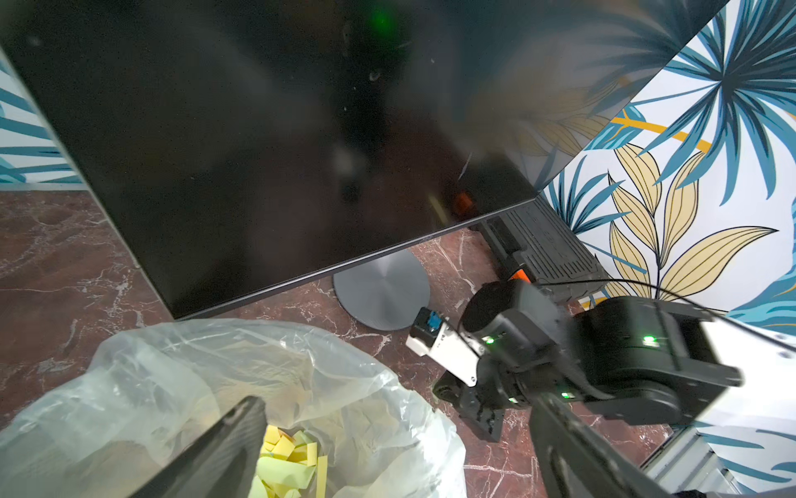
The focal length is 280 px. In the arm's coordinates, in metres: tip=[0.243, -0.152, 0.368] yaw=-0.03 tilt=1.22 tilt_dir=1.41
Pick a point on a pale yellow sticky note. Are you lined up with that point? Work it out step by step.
Pale yellow sticky note: pixel (321, 459)
Where the gripper would land if it went straight down: (303, 477)
Offset right in the image ≈ 0.014 m
Offset up in the image ≈ 0.013 m
Image right, in the arm's axes = (cos(yaw), sin(yaw)) = (cos(-0.03), sin(-0.03)) = (1.000, -0.030)
Image up, in the arm's axes = (-sin(yaw), cos(yaw)) = (0.030, 1.000)
Move = offset right * image right + offset up * image up = 0.014 * (1.000, -0.030) + 0.013 * (0.030, 1.000) = (0.014, 0.013) m
Goal = tip + move = (0.243, -0.152) + (0.014, 0.013) = (0.257, -0.139) m
Distance to move = sqrt(0.014^2 + 0.013^2) = 0.019 m
Lined up (within 0.02 m)? 0.019 < 0.02, so yes
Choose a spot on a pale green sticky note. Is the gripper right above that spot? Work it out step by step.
Pale green sticky note: pixel (286, 472)
Where the gripper would land if it went straight down: (303, 477)
Offset right in the image ≈ -0.018 m
Offset up in the image ≈ 0.003 m
Image right, in the arm's axes = (cos(yaw), sin(yaw)) = (cos(-0.03), sin(-0.03)) = (1.000, -0.030)
Image up, in the arm's axes = (-sin(yaw), cos(yaw)) = (0.030, 1.000)
Move = offset right * image right + offset up * image up = -0.018 * (1.000, -0.030) + 0.003 * (0.030, 1.000) = (-0.018, 0.004) m
Goal = tip + move = (0.243, -0.152) + (-0.018, 0.004) = (0.225, -0.148) m
Distance to move = sqrt((-0.018)^2 + 0.004^2) = 0.018 m
Lined up (within 0.02 m)? 0.018 < 0.02, so yes
